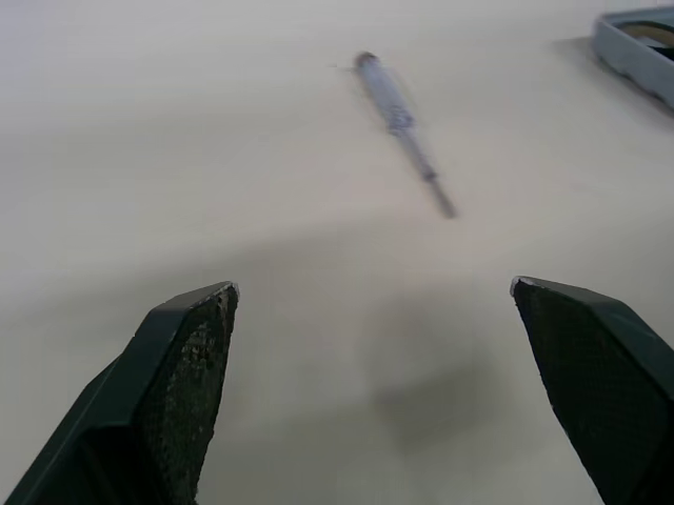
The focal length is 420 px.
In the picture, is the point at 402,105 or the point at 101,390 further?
the point at 402,105

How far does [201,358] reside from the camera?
0.252 feet

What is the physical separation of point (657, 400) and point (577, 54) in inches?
10.53

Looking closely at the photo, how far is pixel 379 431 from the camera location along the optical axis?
11.3 cm

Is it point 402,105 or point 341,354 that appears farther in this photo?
point 402,105

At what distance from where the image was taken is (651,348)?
0.210 feet

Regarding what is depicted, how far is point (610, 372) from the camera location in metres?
0.068

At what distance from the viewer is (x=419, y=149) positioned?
19.1 centimetres

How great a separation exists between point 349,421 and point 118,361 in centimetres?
7.0

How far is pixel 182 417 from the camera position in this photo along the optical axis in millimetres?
67

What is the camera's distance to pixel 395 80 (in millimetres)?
228

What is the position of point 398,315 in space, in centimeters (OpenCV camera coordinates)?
(1.9, 2.0, 13.4)

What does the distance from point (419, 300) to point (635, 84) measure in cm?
21.0

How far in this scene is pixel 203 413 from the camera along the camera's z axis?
3.01 inches

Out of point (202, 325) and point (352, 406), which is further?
point (352, 406)

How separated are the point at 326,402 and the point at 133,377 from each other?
0.067 m

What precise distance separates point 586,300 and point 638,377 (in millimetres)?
17

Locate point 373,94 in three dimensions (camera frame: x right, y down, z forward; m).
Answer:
(0.018, -0.085, 0.219)

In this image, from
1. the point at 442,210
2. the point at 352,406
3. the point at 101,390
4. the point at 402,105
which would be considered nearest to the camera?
the point at 101,390

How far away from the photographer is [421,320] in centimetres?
13.2

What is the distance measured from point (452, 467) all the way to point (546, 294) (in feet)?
0.164

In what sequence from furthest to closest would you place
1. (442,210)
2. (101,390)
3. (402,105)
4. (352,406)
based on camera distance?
(402,105) → (442,210) → (352,406) → (101,390)

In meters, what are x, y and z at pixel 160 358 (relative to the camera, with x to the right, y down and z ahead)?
(-0.027, 0.016, 0.063)
